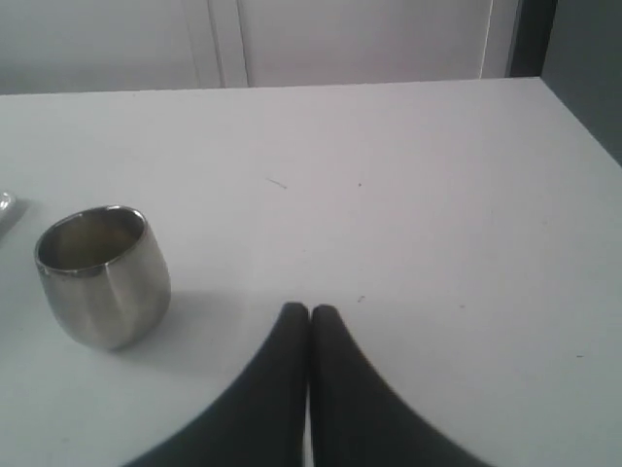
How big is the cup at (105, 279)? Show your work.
Actual span ~ 9.6 cm
Edge pixels: (79, 212), (131, 343)
Apparent span = sqrt((131 - 79)**2 + (343 - 212)**2) = 141 px
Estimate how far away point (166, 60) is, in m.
1.169
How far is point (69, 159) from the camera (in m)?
0.575
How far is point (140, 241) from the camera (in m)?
0.302
